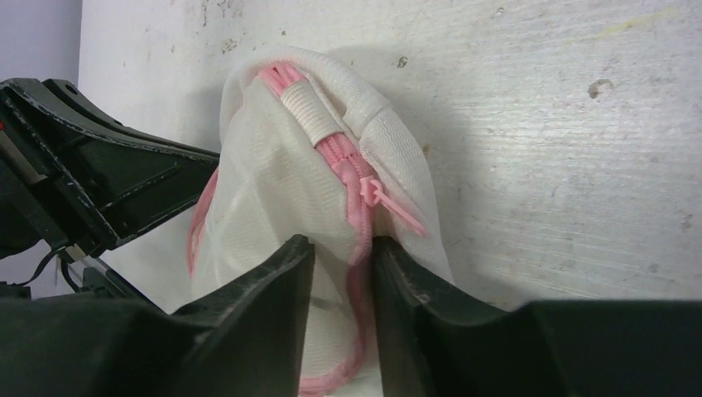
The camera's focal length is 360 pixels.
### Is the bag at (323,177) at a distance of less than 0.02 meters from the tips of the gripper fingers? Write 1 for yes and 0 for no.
0

